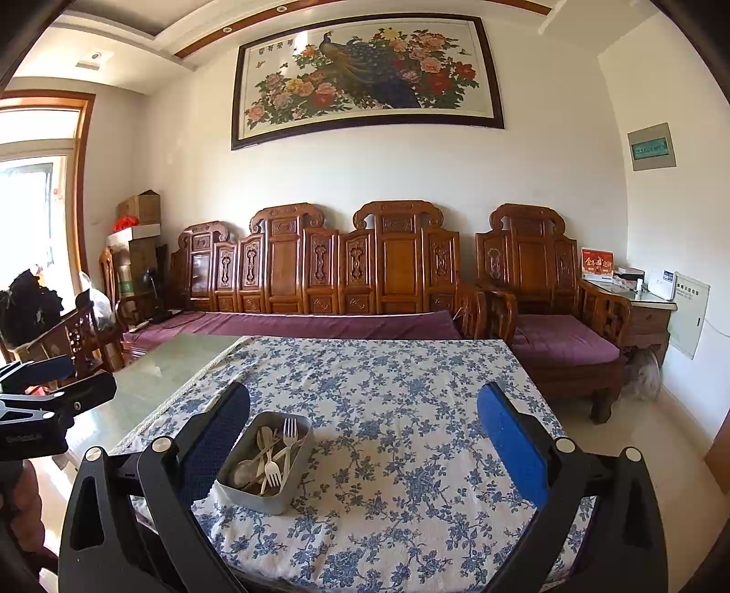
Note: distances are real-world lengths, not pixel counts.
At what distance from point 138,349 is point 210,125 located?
1.691m

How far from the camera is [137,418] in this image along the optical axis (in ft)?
1.689

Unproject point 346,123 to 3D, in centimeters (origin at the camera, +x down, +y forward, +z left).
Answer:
(-114.0, 146.5, 10.7)

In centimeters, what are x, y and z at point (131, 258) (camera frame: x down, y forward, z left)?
(-36.8, 153.6, 172.0)

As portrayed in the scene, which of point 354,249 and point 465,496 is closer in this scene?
point 465,496

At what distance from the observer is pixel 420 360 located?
82.5 cm

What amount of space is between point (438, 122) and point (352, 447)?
1703 millimetres

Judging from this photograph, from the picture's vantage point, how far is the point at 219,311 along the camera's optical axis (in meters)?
1.797

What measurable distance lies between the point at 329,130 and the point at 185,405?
5.442 ft

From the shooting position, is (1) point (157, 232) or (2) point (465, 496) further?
(1) point (157, 232)

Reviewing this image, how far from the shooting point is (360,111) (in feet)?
4.677

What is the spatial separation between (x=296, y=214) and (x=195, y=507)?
1622 millimetres

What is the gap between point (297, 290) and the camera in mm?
1690

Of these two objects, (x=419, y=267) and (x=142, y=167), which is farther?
(x=142, y=167)

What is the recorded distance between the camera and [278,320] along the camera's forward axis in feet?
5.077

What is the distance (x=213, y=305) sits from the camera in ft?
5.924

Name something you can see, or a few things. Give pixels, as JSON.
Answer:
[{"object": "tin", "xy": [269, 495]}]

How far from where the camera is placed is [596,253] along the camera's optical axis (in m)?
1.319
